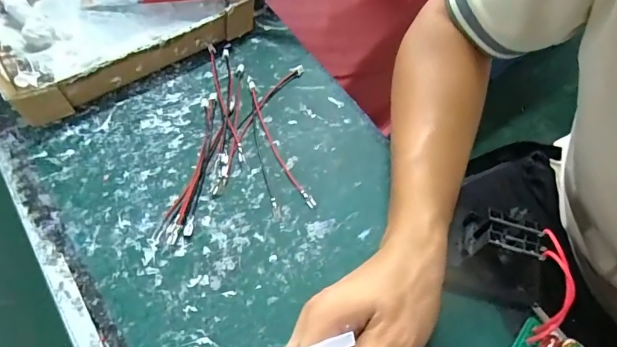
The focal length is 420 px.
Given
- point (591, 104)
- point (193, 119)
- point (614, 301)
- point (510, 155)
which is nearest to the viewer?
point (591, 104)

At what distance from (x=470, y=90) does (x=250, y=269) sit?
9.09 inches

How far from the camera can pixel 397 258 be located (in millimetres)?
260

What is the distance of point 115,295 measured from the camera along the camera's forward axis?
11.76 inches

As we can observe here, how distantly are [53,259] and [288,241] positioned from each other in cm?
17.2

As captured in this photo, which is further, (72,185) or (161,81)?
(161,81)

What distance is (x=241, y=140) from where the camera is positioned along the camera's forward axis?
36.5 cm

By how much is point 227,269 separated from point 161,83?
0.620ft

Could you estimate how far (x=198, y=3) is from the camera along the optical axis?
1.402 feet

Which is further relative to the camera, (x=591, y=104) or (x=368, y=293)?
(x=591, y=104)

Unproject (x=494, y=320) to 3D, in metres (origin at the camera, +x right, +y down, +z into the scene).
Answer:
(0.135, 0.107, 0.308)

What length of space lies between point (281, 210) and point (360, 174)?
0.245 feet

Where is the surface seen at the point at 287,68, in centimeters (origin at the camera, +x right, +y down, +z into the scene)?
(-2.0, -10.1, 40.7)

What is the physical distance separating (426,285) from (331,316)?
6.1cm

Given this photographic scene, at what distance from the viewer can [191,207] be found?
0.33 metres

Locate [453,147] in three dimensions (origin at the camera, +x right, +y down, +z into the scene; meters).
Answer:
(0.113, -0.020, 0.328)

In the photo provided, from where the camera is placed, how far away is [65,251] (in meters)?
0.31

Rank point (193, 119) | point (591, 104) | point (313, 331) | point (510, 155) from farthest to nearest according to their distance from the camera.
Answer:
point (510, 155) → point (193, 119) → point (591, 104) → point (313, 331)

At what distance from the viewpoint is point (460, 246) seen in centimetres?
32.8

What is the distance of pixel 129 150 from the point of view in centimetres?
35.6

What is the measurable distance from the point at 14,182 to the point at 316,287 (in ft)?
0.83

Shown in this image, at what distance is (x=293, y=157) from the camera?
0.36 meters

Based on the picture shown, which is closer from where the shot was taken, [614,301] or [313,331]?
[313,331]
